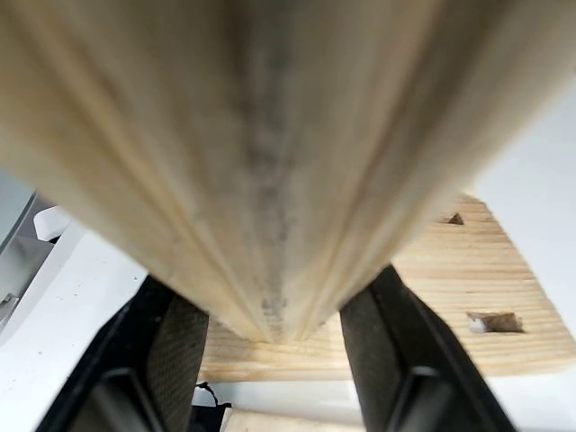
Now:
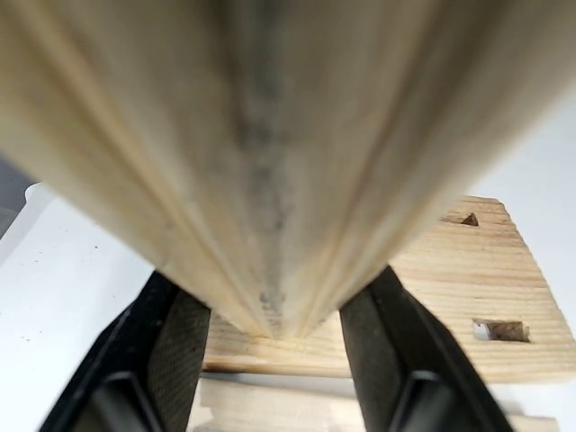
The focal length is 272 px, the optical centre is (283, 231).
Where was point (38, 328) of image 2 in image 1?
hidden
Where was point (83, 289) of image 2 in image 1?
hidden
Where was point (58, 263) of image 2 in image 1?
[98, 293]
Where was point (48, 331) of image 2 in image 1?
hidden
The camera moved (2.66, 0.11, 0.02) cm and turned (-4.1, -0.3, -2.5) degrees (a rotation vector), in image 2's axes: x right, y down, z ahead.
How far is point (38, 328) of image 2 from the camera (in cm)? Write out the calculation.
In image 1: hidden, so can't triangulate
Estimated depth ≈ 15.1 cm
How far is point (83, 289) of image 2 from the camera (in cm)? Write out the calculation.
In image 1: hidden, so can't triangulate
Estimated depth ≈ 16.5 cm
